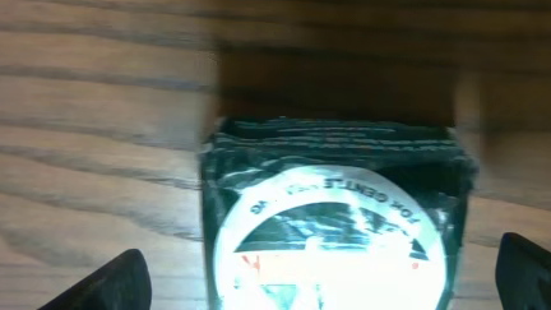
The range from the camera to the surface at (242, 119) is 0.116m.
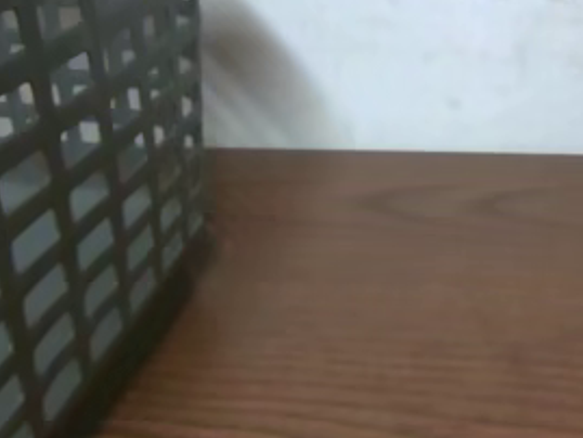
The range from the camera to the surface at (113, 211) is 0.315m.
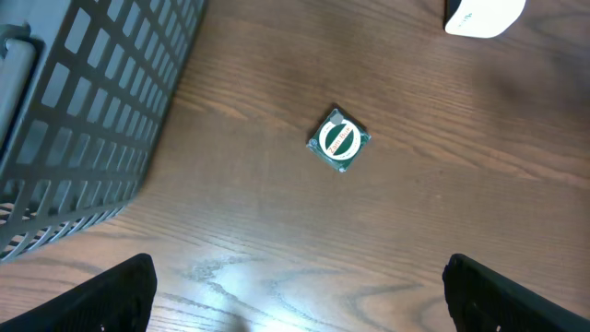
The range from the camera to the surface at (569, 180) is 0.453m.
